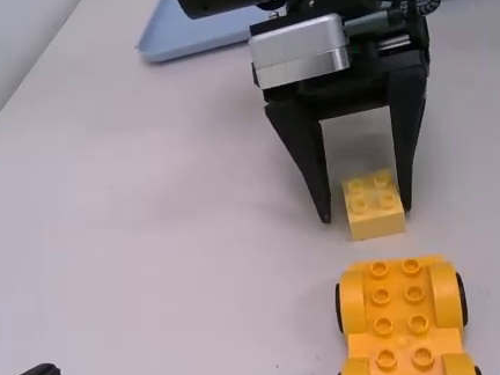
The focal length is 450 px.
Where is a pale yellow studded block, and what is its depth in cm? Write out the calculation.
Position in the image: (375, 207)
Opposite edges: (347, 210), (400, 199)
Size in the image = sqrt((400 - 347)^2 + (210 - 199)^2) = 54 px
Actual size ≈ 3.1 cm
Distance = focal length * actual size / size in the image = 450 * 3.1 / 54 = 25.8 cm
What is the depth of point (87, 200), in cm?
37.5
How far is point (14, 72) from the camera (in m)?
0.586
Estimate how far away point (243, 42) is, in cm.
48.0
